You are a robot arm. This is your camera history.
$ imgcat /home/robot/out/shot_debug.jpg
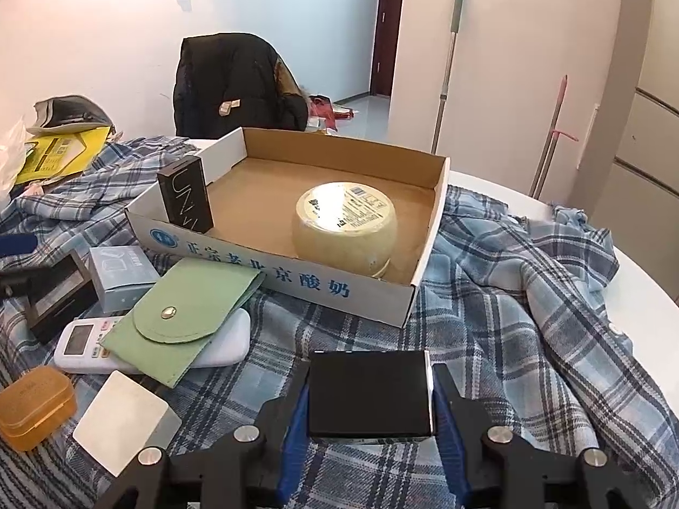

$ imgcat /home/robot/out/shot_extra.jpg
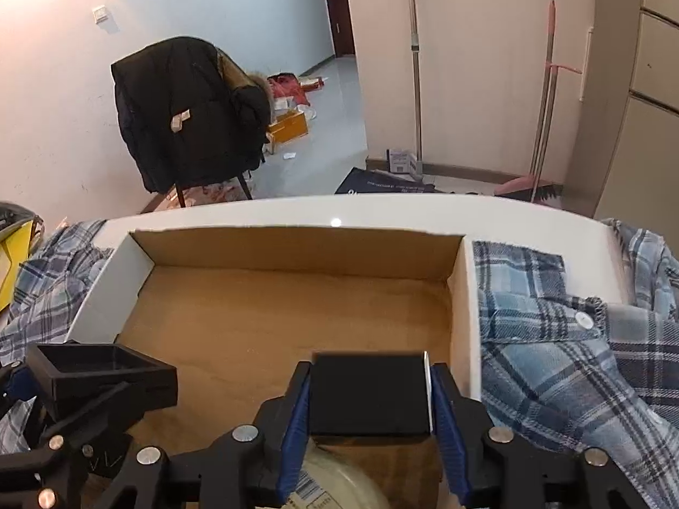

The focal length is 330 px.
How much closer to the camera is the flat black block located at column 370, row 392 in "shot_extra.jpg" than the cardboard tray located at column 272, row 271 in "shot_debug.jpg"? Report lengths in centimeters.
10 centimeters

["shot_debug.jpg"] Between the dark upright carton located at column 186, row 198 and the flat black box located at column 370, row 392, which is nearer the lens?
the flat black box

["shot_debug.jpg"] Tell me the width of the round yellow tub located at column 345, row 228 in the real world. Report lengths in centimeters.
6 centimeters

